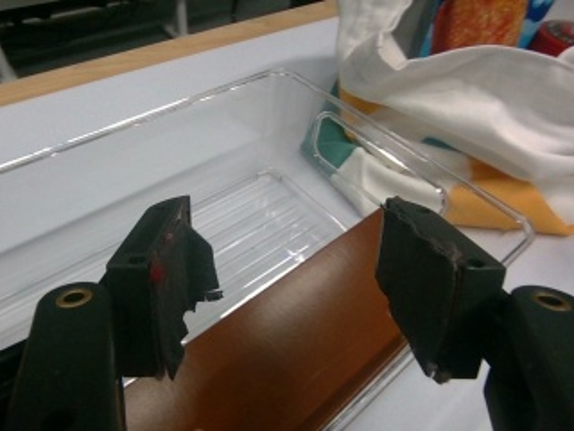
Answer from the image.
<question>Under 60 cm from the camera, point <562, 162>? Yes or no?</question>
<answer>Yes</answer>
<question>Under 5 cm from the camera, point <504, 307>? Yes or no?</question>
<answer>No</answer>
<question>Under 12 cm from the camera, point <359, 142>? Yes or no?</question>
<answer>No</answer>
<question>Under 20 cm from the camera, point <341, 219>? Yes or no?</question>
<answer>No</answer>
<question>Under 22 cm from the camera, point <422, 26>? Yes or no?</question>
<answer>No</answer>
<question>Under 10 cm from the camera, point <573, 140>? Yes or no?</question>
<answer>No</answer>
